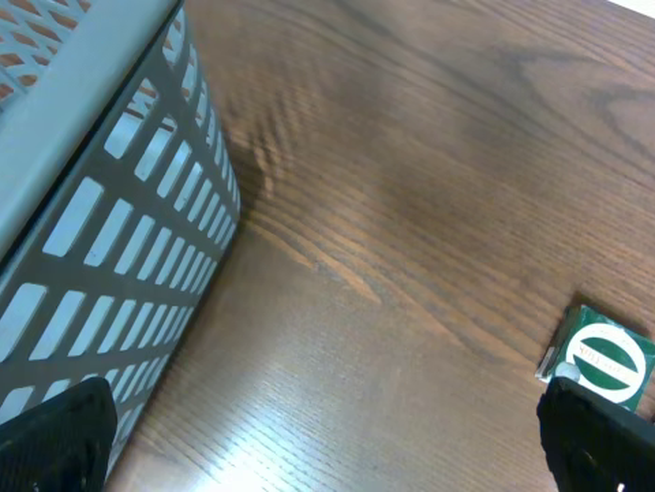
The grey basket located at (45, 205) is located 3 inches from the end effector's fingertips.
